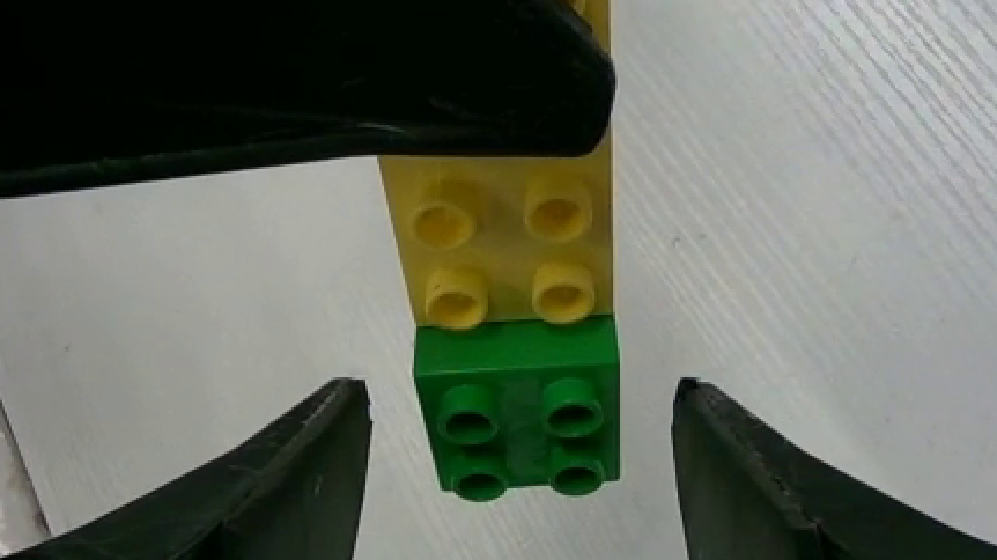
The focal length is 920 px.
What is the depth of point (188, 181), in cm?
34.4
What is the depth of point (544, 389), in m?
0.134
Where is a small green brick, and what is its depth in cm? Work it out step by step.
Location: (517, 396)
Opposite edges: (424, 416), (618, 403)
Span in pixels = √((618 - 424)² + (416 - 403)²) = 194 px
Physical span ≈ 2.9 cm
Distance from the camera = focal length · physical span / span in pixels = 920 · 2.9 / 194 = 13.8 cm
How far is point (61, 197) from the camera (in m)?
0.369
